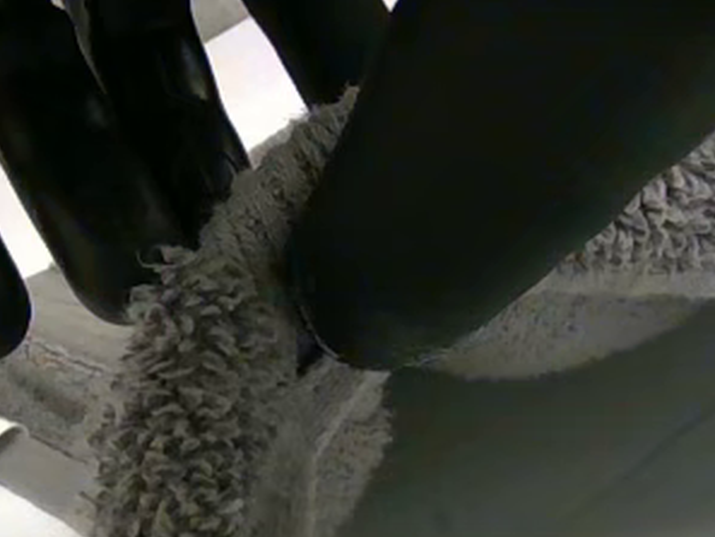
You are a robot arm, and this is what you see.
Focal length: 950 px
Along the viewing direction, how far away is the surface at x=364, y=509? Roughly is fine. 25 centimeters
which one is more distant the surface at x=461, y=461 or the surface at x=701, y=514 the surface at x=461, y=461
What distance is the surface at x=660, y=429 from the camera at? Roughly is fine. 24 centimeters
